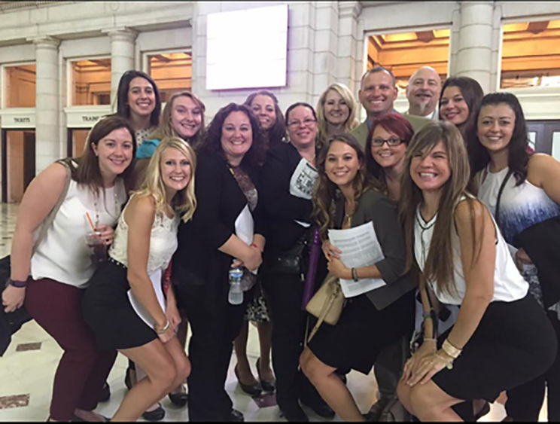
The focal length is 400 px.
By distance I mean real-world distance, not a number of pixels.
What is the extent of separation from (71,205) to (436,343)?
2.02 metres

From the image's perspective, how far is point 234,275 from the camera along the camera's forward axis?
2348mm

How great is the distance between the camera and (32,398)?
2.73m

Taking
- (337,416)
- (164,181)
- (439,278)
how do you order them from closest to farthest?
(439,278)
(164,181)
(337,416)

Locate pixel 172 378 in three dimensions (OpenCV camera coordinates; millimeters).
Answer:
(-566, 878, 2125)

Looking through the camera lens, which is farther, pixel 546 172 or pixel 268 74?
pixel 268 74

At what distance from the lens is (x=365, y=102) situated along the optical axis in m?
3.08

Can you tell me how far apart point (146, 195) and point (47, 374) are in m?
2.05

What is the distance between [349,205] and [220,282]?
33.6 inches

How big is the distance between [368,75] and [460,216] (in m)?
1.78

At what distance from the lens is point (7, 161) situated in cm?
373

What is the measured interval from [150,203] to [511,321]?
175 centimetres

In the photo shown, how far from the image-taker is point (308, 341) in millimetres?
2262

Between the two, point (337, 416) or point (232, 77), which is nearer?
point (337, 416)

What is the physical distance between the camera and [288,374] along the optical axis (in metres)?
2.47

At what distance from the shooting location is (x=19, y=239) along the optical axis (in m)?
2.05

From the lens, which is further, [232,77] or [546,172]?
[232,77]

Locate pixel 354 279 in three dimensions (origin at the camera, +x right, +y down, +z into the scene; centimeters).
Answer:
(40, 36, 213)

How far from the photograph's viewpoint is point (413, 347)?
2156 millimetres

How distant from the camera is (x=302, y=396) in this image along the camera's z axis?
2682 mm

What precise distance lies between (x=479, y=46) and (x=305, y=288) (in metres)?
8.52

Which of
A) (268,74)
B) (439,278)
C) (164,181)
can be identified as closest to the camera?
(439,278)

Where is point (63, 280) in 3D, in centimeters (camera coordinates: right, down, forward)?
(-116, 37, 215)
